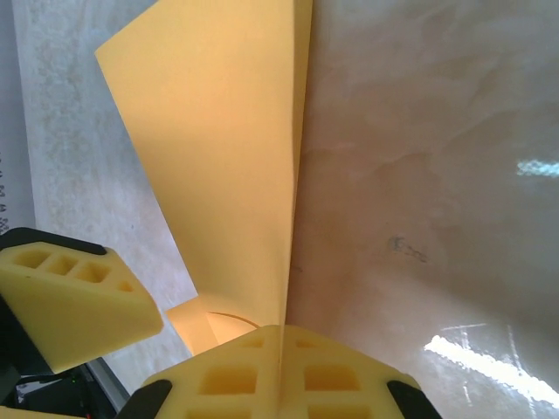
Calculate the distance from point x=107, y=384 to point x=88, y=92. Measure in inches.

12.1

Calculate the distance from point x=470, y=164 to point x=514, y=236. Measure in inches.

0.9

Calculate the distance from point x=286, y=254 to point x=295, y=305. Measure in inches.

0.9

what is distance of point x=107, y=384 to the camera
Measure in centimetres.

37.7

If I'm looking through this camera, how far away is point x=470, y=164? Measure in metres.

0.096

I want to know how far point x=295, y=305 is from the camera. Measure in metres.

0.152

